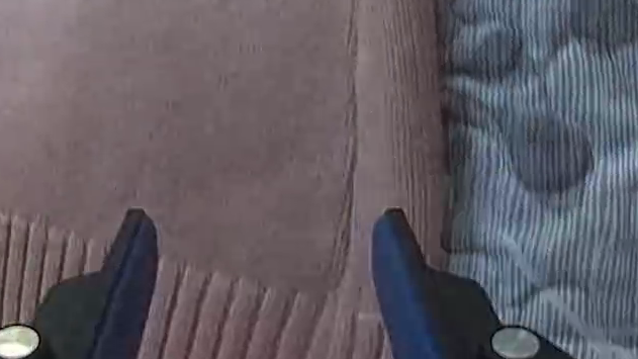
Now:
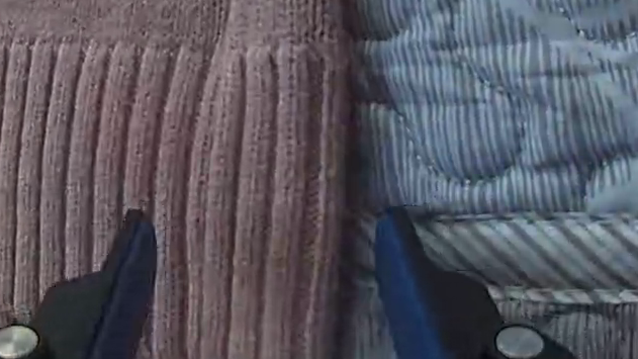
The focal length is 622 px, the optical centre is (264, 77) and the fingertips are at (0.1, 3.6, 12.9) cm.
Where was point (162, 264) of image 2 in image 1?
out of view
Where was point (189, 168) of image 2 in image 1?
out of view
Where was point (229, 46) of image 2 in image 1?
[342, 304]
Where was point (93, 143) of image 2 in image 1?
[212, 354]
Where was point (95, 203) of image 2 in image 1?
out of view
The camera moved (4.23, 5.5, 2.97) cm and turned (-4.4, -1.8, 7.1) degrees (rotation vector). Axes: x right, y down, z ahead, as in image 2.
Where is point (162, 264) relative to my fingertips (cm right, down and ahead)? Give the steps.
Match in image 1: out of view, so can't triangulate
Depth by eye: about 14.1 cm
Right of the camera: about -2.4 cm
Down from the camera: about 4.4 cm
Offset = (right, down, depth) - fingertips = (-2.4, 4.4, 14.1) - (0.1, 3.6, 12.9) = (-2.5, 0.8, 1.2) cm
Between the fingers? maybe
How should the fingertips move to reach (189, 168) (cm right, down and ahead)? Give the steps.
Match in image 1: out of view, so can't triangulate
Depth by eye: about 13.8 cm
Right of the camera = (x - centre x) * depth / focal length = (189 - 264) * 13.8 / 622 = -1.7 cm
Down from the camera = (y - centre y) * depth / focal length = (168 - 77) * 13.8 / 622 = 2.0 cm
Offset = (right, down, depth) - fingertips = (-1.7, 2.0, 13.8) - (0.1, 3.6, 12.9) = (-1.8, -1.6, 0.9) cm
Between the fingers? maybe
